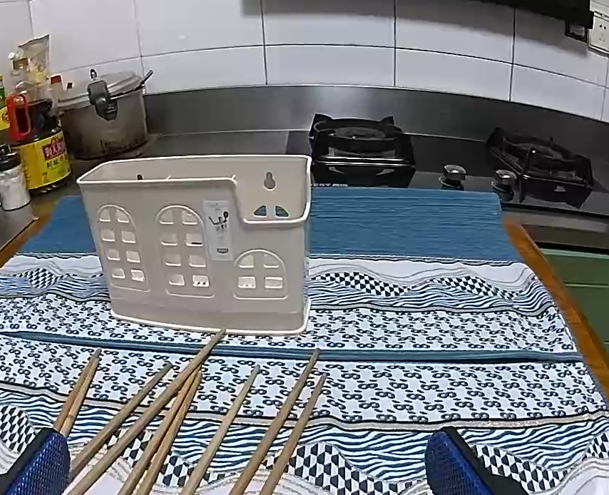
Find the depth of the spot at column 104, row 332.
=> It's about 37.7 cm away.
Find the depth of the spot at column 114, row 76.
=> It's about 95.0 cm away.
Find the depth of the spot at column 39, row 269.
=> It's about 48.4 cm away.
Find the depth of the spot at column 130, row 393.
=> It's about 31.8 cm away.
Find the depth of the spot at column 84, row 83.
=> It's about 96.6 cm away.
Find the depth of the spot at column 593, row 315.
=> It's about 73.6 cm away.
